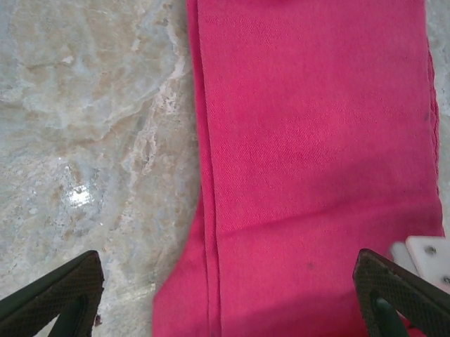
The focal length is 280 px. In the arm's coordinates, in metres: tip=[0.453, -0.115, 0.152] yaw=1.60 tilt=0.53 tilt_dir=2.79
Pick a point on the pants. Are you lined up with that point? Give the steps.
Pants: pixel (310, 140)
Where the gripper would land: (192, 213)
Offset right in the picture ≈ 0.101 m
Offset up in the picture ≈ 0.062 m
Picture right, in the arm's axes = (cos(yaw), sin(yaw)) = (cos(1.60), sin(1.60)) = (-0.029, 1.000)
Picture up, in the arm's axes = (-sin(yaw), cos(yaw)) = (-1.000, -0.029)
Move = offset right · picture right + offset up · picture up = 0.101 · (-0.029, 1.000) + 0.062 · (-1.000, -0.029) = (-0.065, 0.099) m
Goal = tip + move = (0.453, -0.115) + (-0.065, 0.099) = (0.388, -0.016) m
Length of the move = √((-0.065)² + 0.099²) = 0.118 m
Lined up (within 0.02 m)? 0.118 ≥ 0.02, so no
